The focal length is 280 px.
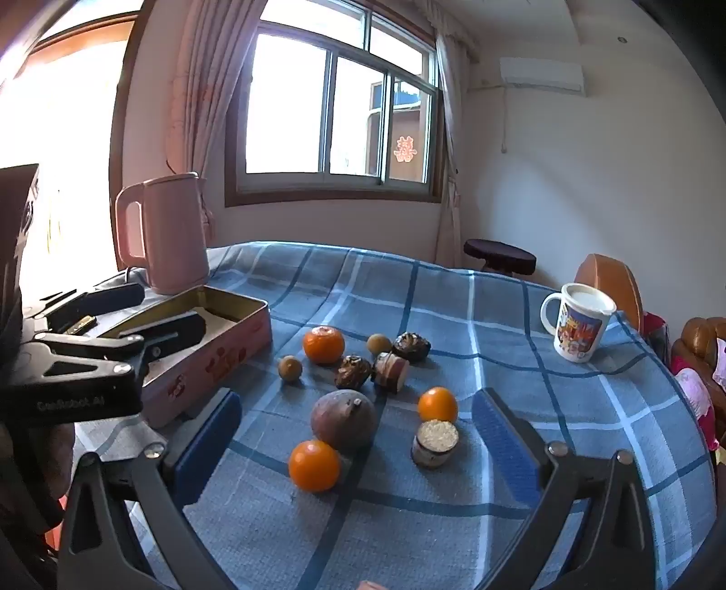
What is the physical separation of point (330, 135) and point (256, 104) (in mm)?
501

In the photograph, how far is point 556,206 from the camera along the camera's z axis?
5.847ft

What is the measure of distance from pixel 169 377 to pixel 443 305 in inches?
15.64

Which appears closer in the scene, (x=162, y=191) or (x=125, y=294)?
(x=125, y=294)

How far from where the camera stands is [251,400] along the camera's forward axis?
0.247 m

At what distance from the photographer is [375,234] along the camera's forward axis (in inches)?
75.40

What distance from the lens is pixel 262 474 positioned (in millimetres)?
176

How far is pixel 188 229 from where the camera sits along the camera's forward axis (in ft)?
1.469

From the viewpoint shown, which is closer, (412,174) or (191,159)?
(191,159)

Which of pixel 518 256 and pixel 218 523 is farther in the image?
pixel 518 256

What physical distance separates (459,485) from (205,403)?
9.42 inches

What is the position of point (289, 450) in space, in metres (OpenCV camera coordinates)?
(-0.053, 0.113, 0.200)

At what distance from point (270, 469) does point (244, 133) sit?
1376mm

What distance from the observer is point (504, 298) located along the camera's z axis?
0.426 metres

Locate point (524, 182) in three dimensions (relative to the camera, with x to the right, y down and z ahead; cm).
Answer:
(151.1, -113.5, 193.2)

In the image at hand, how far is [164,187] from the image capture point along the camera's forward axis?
0.378 metres

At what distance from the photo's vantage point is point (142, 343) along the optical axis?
9.7 cm
